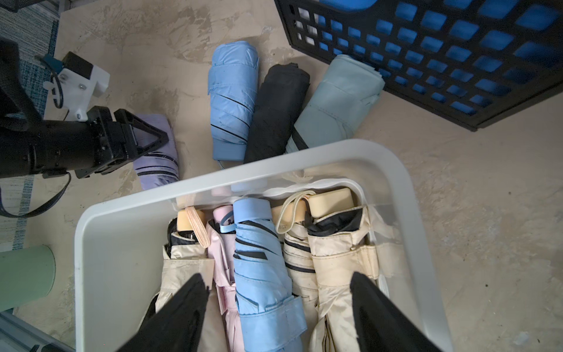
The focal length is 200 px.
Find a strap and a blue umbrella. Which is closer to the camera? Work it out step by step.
Strap: pixel (202, 236), depth ~ 23.2 cm
Blue umbrella: pixel (270, 309), depth ~ 18.4 cm
Comparison: 18.4 < 23.2
Closer to the camera: blue umbrella
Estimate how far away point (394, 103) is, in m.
0.251
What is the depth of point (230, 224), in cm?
23.1
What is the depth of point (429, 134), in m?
0.237
